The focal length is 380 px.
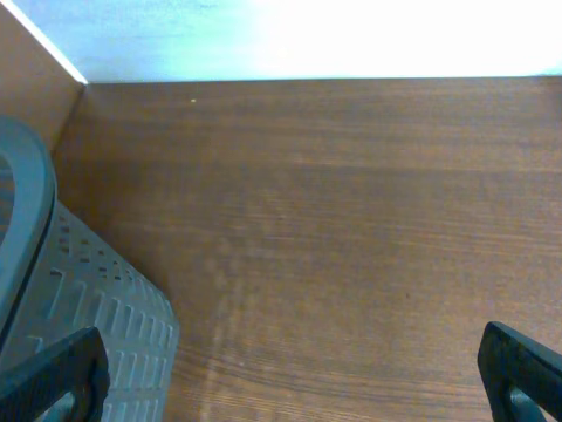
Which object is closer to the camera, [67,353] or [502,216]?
[67,353]

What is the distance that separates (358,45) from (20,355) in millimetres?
489

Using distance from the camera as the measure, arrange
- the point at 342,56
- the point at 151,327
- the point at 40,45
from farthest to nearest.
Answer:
the point at 40,45, the point at 342,56, the point at 151,327

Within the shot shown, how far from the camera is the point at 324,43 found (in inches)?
20.23

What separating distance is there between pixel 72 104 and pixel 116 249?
0.308 m

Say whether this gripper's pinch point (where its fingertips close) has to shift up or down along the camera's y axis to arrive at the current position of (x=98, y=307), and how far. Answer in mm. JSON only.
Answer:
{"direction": "down", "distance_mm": 33}

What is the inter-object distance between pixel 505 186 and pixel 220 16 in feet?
1.381

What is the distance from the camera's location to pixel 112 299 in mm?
287

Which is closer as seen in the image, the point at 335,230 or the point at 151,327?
the point at 151,327

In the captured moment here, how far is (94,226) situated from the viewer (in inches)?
21.21

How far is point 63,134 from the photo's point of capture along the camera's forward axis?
2.081ft

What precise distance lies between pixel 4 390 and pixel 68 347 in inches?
0.65

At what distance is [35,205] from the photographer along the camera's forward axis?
18.9 cm

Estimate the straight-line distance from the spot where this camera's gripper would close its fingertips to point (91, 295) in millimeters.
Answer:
212

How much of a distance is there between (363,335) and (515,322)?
15.3 cm

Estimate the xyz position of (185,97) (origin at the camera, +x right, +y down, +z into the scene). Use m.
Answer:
(-0.152, -0.180, 0.611)

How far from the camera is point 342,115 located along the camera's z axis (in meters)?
0.531

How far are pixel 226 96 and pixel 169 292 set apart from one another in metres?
0.308

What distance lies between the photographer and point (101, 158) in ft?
1.944

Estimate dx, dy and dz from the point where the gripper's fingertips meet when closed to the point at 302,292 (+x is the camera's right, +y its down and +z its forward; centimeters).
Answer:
(2.2, 5.9, 33.9)

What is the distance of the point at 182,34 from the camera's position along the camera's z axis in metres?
0.549

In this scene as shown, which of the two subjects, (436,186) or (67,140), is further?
(67,140)

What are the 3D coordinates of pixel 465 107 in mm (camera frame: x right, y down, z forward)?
(245, -138, 493)

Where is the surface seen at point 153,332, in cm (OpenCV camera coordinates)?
(-12.0, 11.5, 36.3)

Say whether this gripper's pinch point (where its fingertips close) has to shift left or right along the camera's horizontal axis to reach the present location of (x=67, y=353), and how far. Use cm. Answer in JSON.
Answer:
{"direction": "left", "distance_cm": 4.9}

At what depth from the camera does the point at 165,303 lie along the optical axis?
1.345ft

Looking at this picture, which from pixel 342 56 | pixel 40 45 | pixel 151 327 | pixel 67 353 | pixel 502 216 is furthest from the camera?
pixel 40 45
